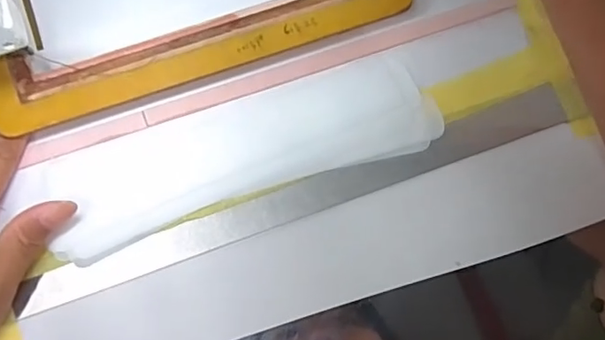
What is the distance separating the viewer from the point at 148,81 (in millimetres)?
292

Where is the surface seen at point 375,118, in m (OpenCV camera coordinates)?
(0.041, -0.029, 0.307)

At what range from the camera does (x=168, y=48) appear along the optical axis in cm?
29.5

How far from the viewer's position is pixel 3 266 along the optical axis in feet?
0.88

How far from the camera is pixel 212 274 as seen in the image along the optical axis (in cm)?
30.0

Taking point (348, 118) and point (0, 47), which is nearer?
point (0, 47)

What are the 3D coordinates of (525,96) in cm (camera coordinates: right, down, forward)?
(12.6, -4.2, 31.1)

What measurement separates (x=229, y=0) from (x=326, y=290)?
17.8cm

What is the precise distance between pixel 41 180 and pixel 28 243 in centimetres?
4.1

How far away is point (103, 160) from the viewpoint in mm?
297

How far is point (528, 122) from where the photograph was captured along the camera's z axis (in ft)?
1.03

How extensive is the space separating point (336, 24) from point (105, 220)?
6.36 inches

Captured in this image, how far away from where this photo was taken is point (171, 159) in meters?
0.30

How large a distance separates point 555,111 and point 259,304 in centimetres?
19.7

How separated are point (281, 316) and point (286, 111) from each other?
0.11m

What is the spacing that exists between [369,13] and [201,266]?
16.5 centimetres

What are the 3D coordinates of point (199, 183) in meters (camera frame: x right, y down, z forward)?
(-0.056, 0.007, 0.296)

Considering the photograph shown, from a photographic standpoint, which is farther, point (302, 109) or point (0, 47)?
point (302, 109)

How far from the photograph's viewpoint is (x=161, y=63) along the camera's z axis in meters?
0.29

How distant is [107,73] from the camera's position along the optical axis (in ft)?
0.95
